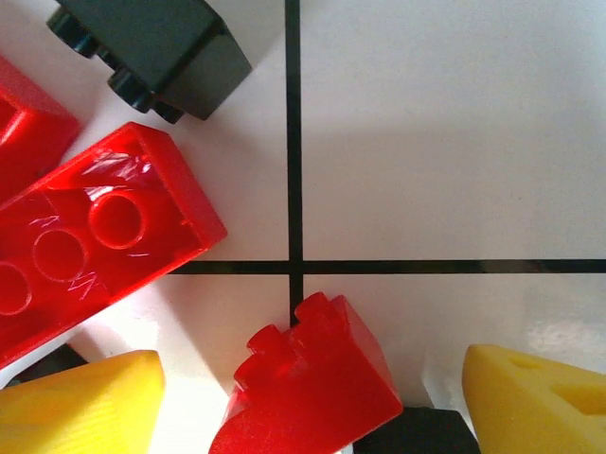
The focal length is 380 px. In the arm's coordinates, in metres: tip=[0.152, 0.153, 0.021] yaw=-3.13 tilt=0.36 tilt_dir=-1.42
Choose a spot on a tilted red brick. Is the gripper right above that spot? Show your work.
Tilted red brick: pixel (312, 388)
Spot straight below the gripper: (310, 368)
Error right in the picture ≈ 0.001 m
Error up in the picture ≈ 0.001 m
Picture right, in the arm's axes = (cos(yaw), sin(yaw)) = (cos(-3.13), sin(-3.13)) = (-1.000, -0.012)
Picture up, in the arm's axes = (-sin(yaw), cos(yaw)) = (0.012, -1.000)
Move = error right × picture right + error up × picture up = 0.001 × (-1.000, -0.012) + 0.001 × (0.012, -1.000) = (-0.001, -0.001) m
Goal = tip + move = (0.152, 0.153) + (-0.001, -0.001) = (0.151, 0.152) m
Length of the move = √((-0.001)² + (-0.001)²) = 0.001 m
Lined up (within 0.02 m)? 0.001 < 0.02, so yes
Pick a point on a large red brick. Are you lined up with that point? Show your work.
Large red brick: pixel (85, 246)
Spot straight below the gripper: (310, 368)
Error right in the picture ≈ -0.050 m
Error up in the picture ≈ 0.033 m
Picture right, in the arm's axes = (cos(yaw), sin(yaw)) = (cos(-3.13), sin(-3.13)) = (-1.000, -0.012)
Picture up, in the arm's axes = (-sin(yaw), cos(yaw)) = (0.012, -1.000)
Move = error right × picture right + error up × picture up = -0.050 × (-1.000, -0.012) + 0.033 × (0.012, -1.000) = (0.050, -0.032) m
Goal = tip + move = (0.152, 0.153) + (0.050, -0.032) = (0.202, 0.121) m
Length of the move = √(0.050² + (-0.032)²) = 0.059 m
Lined up (within 0.02 m)? 0.059 ≥ 0.02, so no
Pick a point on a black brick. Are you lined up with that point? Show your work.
Black brick: pixel (156, 47)
Spot straight below the gripper: (310, 368)
Error right in the picture ≈ -0.027 m
Error up in the picture ≈ 0.072 m
Picture right, in the arm's axes = (cos(yaw), sin(yaw)) = (cos(-3.13), sin(-3.13)) = (-1.000, -0.012)
Picture up, in the arm's axes = (-sin(yaw), cos(yaw)) = (0.012, -1.000)
Move = error right × picture right + error up × picture up = -0.027 × (-1.000, -0.012) + 0.072 × (0.012, -1.000) = (0.028, -0.072) m
Goal = tip + move = (0.152, 0.153) + (0.028, -0.072) = (0.180, 0.081) m
Length of the move = √(0.028² + (-0.072)²) = 0.077 m
Lined up (within 0.02 m)? 0.077 ≥ 0.02, so no
